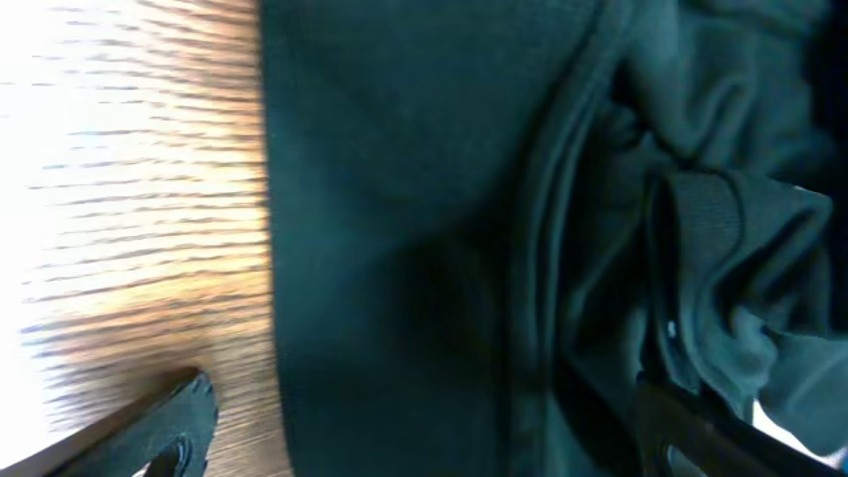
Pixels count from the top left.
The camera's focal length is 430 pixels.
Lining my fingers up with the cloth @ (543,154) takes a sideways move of 0.031 m to the right.
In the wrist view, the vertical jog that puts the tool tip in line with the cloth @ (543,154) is 0.044 m up.
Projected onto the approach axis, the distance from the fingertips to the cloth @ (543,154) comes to 0.035 m.
